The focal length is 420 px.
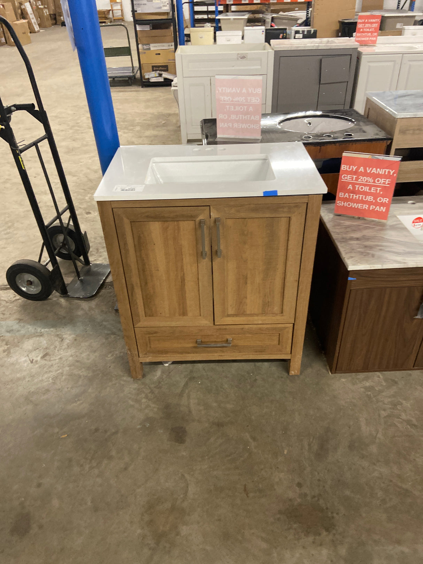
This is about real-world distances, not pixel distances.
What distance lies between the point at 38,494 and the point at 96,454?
0.24 metres

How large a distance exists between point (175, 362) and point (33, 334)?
0.84 metres

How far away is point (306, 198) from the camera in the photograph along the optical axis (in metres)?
1.50

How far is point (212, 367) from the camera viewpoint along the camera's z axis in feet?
6.75

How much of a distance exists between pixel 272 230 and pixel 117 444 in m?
1.08

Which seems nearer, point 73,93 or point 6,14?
point 73,93

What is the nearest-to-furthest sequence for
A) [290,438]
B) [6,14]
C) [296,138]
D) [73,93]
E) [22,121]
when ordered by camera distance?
1. [290,438]
2. [296,138]
3. [22,121]
4. [73,93]
5. [6,14]

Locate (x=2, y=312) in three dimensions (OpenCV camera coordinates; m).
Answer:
(-1.25, 0.18, 2.49)

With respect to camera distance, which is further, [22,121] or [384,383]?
[22,121]

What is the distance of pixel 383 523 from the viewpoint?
143 cm

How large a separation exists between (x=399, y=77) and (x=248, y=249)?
312 cm

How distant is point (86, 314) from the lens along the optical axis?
244 cm

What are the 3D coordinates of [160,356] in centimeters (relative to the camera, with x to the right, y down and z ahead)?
(-24, 35, 194)

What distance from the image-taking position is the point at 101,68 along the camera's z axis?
188 centimetres

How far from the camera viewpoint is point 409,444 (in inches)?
65.7

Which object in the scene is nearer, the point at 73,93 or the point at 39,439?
the point at 39,439

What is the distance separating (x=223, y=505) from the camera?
4.92 ft

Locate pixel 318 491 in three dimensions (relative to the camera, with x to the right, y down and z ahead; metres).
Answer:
(0.39, 0.77, 1.53)

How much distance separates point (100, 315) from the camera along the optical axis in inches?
95.6

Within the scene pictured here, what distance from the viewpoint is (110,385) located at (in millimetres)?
1988

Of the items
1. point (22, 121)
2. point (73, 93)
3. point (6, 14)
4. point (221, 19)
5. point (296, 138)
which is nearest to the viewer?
point (296, 138)

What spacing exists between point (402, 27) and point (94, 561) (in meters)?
5.45

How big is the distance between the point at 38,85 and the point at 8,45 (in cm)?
500
